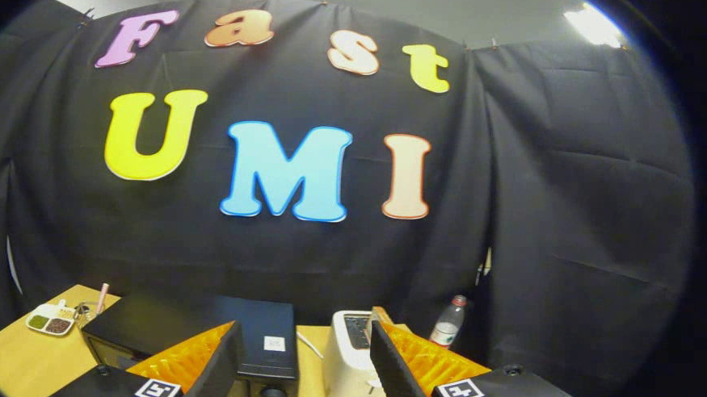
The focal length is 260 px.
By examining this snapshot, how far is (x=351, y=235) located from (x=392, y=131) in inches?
16.26

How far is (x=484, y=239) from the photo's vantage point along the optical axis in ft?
2.946

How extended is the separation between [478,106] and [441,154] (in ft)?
1.169

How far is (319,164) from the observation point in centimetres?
75.9

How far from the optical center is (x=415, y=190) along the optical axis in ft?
2.838

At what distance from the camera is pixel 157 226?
58.9 cm

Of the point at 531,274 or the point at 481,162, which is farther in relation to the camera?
the point at 481,162

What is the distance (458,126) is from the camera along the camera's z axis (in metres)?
0.933

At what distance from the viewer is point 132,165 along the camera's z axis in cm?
55.1

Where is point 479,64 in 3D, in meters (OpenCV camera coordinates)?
(0.656, -0.769, 1.001)

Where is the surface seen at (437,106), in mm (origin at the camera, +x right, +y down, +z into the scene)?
(337, -413, 918)

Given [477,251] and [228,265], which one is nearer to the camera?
[228,265]

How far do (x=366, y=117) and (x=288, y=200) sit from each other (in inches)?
15.70

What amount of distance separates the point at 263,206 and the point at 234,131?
0.269 m

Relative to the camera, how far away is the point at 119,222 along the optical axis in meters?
0.536

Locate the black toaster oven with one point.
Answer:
(265, 351)

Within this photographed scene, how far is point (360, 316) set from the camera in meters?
0.486

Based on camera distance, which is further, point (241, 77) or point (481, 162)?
point (481, 162)
